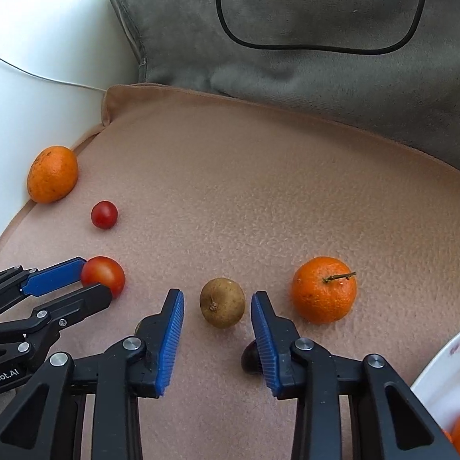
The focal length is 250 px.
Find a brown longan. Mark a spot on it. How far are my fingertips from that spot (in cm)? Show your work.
Where the fingertips would meet: pixel (216, 303), depth ≈ 12.9 cm
Brown longan: pixel (222, 303), depth ≈ 12.6 cm
Forward = object depth - fingertip depth = 12.6 - 12.9 = -0.3 cm
Right of the fingertips ≈ 0.3 cm
Down from the fingertips ≈ -0.1 cm
Total distance = √(forward² + right² + down²) = √((-0.3)² + 0.3² + (-0.1)²) = 0.4 cm
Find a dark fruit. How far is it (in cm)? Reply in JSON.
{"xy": [250, 360], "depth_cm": 11.5}
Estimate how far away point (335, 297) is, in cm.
10.8
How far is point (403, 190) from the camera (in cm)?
15.0
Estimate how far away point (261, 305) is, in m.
0.107
